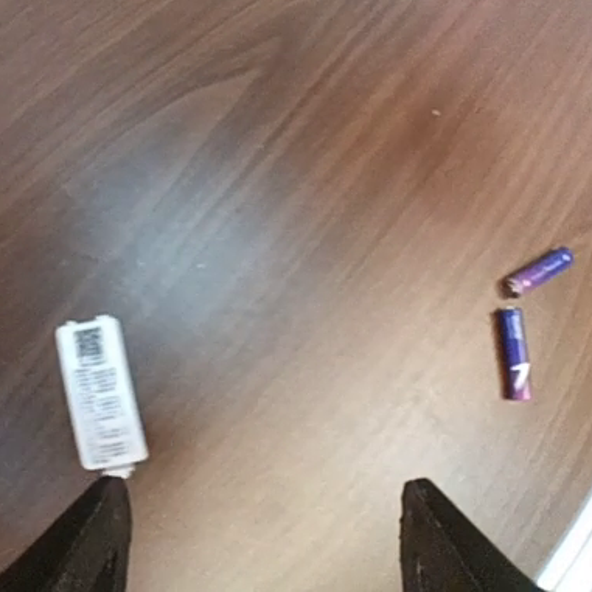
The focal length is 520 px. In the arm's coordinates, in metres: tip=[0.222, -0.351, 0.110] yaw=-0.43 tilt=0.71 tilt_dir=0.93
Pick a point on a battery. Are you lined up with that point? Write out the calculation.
Battery: pixel (510, 316)
Where the gripper would land if it went straight down: (216, 441)
Offset right in the image ≈ 0.131 m
Offset up in the image ≈ 0.050 m
Image right, in the arm's axes = (cos(yaw), sin(yaw)) = (cos(-0.43), sin(-0.43)) = (0.909, -0.417)
Image up, in the arm's axes = (-sin(yaw), cos(yaw)) = (0.417, 0.909)
Move = offset right * image right + offset up * image up = 0.131 * (0.909, -0.417) + 0.050 * (0.417, 0.909) = (0.140, -0.009) m
Goal = tip + move = (0.222, -0.351) + (0.140, -0.009) = (0.362, -0.360) m
Length of the move = sqrt(0.140^2 + (-0.009)^2) = 0.140 m
Lined up (within 0.02 m)? 0.140 >= 0.02, so no
